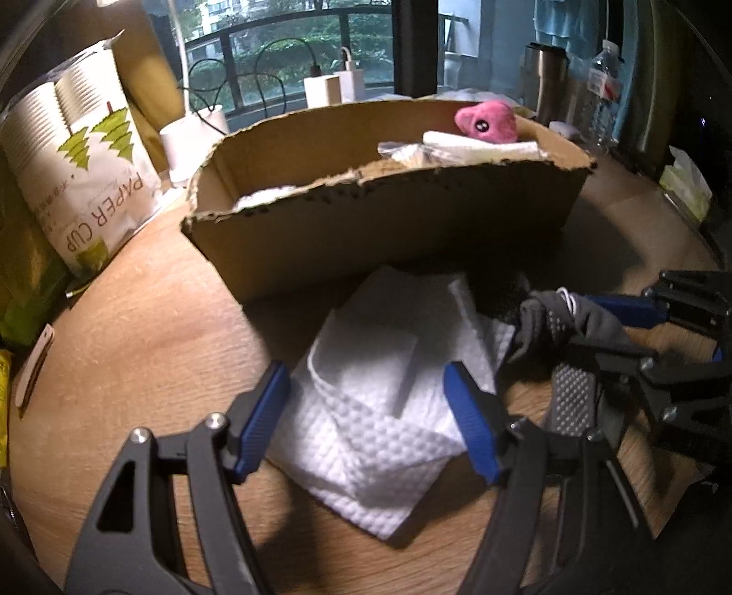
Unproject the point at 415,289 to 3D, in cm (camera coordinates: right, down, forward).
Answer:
(2.7, -0.3, 14.6)

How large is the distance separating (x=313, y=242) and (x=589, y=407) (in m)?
0.155

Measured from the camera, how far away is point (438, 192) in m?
0.122

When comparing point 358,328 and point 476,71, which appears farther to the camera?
point 476,71

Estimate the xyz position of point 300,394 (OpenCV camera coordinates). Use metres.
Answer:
(-0.028, 0.044, 0.115)

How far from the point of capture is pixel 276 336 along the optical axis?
0.466 feet

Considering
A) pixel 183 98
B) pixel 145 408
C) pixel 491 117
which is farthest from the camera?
pixel 183 98

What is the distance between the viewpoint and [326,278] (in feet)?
0.513

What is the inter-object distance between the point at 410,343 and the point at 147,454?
0.113 metres

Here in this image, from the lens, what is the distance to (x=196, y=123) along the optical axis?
0.827 ft

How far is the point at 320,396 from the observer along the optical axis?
110 millimetres

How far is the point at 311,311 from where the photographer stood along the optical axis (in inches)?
5.91

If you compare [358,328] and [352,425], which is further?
[358,328]

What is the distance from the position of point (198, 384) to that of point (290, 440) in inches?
2.43

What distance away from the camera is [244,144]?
0.600ft

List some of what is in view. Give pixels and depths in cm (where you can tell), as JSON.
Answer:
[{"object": "cardboard box", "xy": [389, 229], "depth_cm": 13.6}, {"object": "paper cup pack", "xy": [83, 183]}, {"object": "white waffle cloth", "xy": [380, 403], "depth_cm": 10.8}]

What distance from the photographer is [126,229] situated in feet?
0.672

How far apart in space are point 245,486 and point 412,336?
0.104 meters
